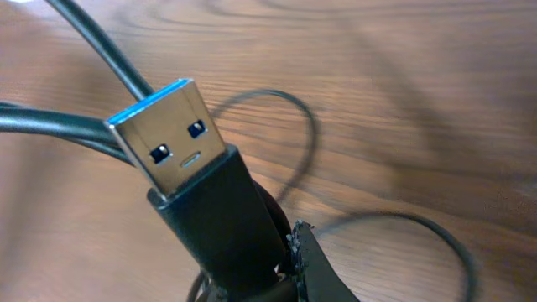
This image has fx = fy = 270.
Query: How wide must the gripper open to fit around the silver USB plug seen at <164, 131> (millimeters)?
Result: 23 mm
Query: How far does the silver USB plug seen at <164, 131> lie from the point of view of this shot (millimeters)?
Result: 69 mm
